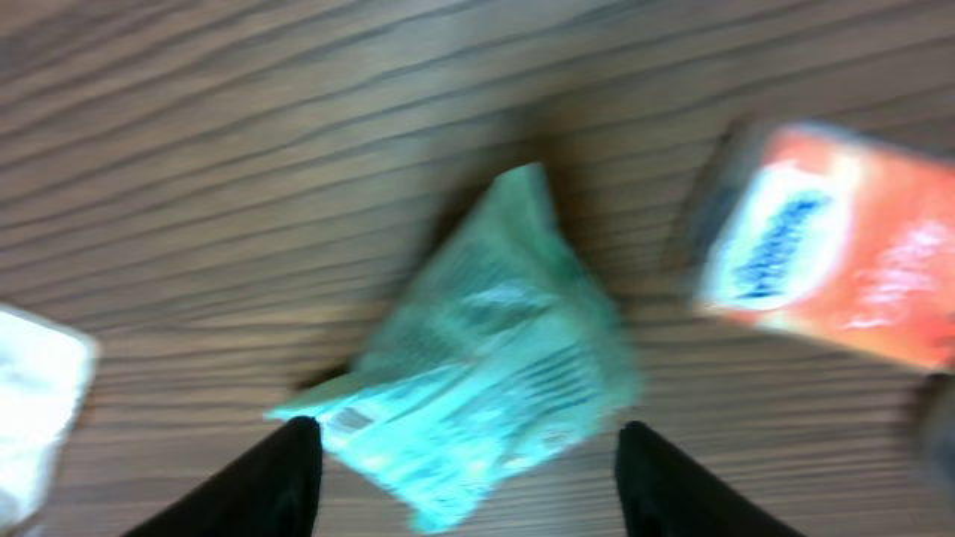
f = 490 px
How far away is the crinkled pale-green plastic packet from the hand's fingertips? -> around 36 millimetres
